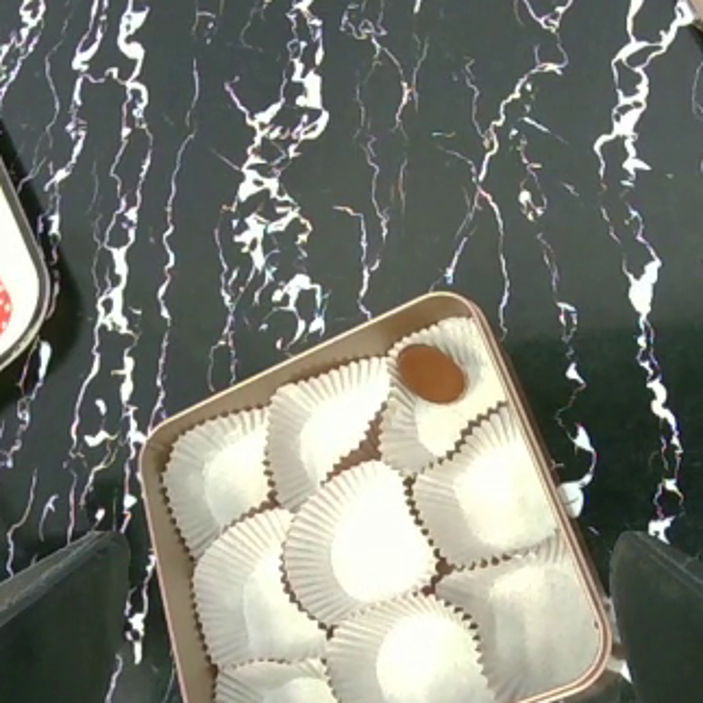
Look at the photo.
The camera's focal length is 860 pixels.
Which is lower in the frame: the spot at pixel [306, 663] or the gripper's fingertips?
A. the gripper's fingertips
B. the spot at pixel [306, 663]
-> B
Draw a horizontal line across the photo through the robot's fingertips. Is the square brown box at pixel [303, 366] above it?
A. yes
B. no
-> A
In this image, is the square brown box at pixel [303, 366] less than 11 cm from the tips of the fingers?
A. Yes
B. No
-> B
